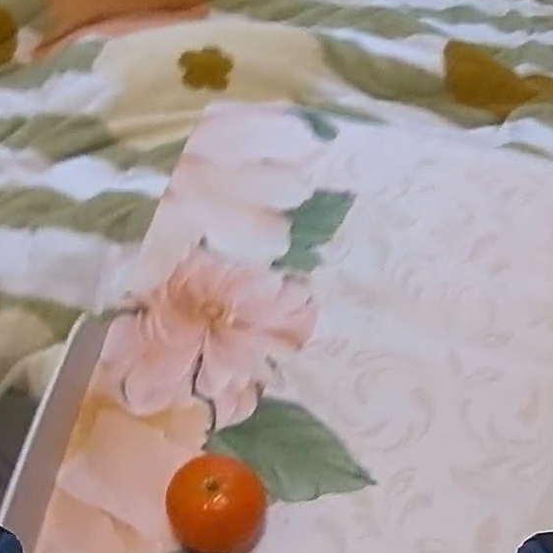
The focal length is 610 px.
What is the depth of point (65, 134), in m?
0.646
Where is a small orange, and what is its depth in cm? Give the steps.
Position in the image: (212, 496)
Endpoints: (166, 505), (266, 505)
Size in the image = 266 - 166 = 100 px
Actual size: about 3.6 cm
Depth = focal length * actual size / size in the image = 610 * 3.6 / 100 = 22.0 cm
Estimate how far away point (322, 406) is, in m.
0.265
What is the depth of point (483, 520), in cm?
23.8
